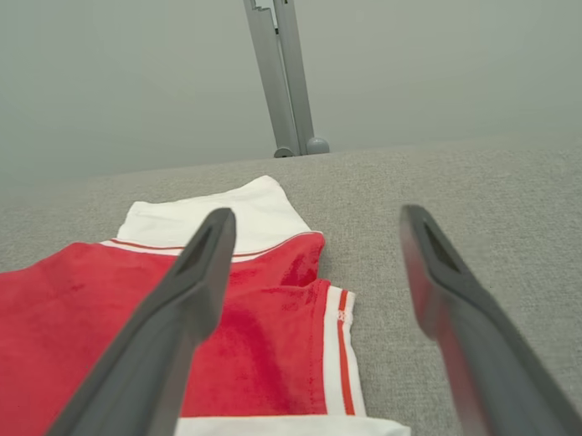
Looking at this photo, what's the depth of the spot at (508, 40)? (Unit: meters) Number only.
0.591
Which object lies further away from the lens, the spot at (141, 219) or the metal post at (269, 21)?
metal post at (269, 21)
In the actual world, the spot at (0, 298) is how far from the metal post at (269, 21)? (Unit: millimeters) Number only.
515
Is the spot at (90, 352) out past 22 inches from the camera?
No.
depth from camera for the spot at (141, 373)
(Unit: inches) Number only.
2.7
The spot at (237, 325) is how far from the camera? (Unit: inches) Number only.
8.6
